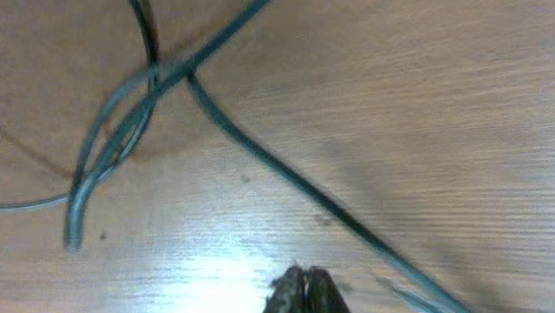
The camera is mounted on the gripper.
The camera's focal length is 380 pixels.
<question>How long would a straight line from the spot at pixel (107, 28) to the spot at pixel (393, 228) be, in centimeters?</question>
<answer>15.7 centimeters.</answer>
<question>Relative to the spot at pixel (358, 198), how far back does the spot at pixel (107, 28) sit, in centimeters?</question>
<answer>3.5 centimeters.</answer>
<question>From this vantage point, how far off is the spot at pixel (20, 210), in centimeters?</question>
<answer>26.9 centimeters.</answer>
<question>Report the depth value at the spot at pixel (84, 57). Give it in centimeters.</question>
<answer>19.7 centimeters.</answer>
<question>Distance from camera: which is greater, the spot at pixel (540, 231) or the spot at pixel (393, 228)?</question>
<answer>The spot at pixel (393, 228).</answer>
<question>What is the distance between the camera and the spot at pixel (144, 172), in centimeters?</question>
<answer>20.2 centimeters.</answer>
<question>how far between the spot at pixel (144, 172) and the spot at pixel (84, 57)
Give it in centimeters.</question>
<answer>6.4 centimeters.</answer>
